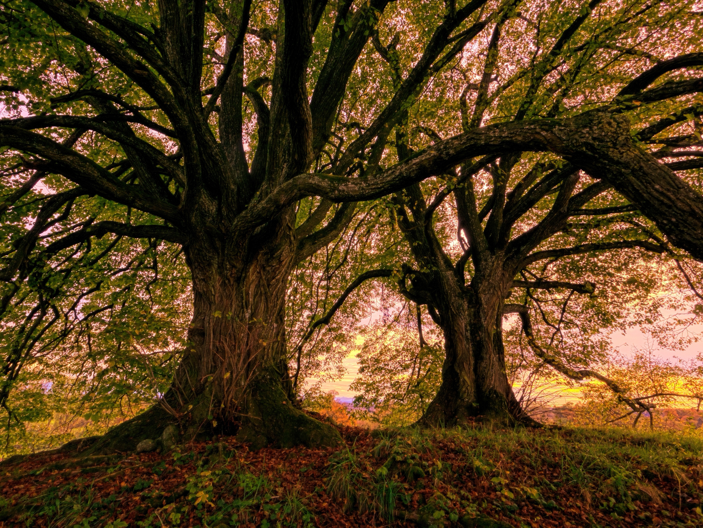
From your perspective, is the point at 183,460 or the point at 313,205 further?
the point at 313,205

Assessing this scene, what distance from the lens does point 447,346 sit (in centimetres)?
730

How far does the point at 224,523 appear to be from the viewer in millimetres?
2547

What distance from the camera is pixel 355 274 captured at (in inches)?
432

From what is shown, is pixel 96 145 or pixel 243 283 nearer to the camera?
pixel 243 283

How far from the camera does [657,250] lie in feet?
20.0

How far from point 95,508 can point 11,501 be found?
34.0 inches

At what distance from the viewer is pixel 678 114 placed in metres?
4.22

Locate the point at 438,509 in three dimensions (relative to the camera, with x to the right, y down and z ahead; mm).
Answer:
(739, 2093, 2728)

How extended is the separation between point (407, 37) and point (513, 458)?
8.50m

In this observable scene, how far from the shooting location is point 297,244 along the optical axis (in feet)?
19.9

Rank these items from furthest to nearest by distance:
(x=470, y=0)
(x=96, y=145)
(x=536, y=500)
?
1. (x=96, y=145)
2. (x=470, y=0)
3. (x=536, y=500)

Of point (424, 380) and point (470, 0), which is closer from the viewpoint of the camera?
point (470, 0)

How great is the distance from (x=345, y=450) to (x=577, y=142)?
406 centimetres

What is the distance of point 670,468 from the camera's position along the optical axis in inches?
133

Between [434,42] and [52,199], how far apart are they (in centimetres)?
647

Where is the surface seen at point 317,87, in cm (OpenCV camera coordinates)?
(-59, -297, 535)

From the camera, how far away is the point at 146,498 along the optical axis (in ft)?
9.39

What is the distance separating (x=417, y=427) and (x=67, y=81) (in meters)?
9.48

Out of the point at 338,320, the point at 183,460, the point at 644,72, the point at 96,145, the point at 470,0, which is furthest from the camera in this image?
the point at 338,320

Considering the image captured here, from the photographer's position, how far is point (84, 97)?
531cm

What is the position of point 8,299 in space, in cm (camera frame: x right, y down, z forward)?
(-560, 59, 504)

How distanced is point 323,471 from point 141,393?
8.34ft
